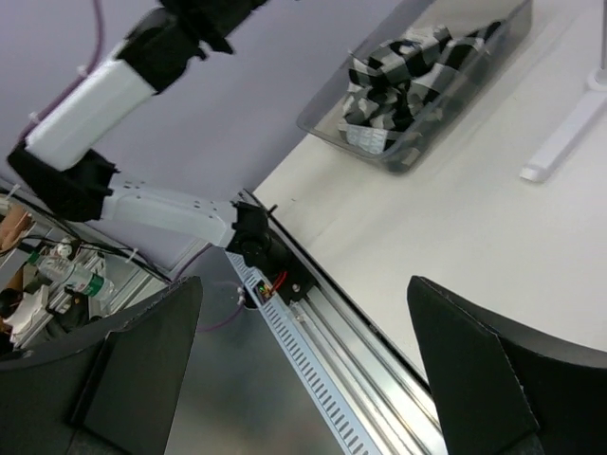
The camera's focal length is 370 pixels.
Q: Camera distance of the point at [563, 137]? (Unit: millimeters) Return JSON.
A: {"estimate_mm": 508}
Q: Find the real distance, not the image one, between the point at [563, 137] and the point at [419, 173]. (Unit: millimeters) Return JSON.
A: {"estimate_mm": 214}
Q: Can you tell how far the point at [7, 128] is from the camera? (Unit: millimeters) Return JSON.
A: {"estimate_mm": 669}
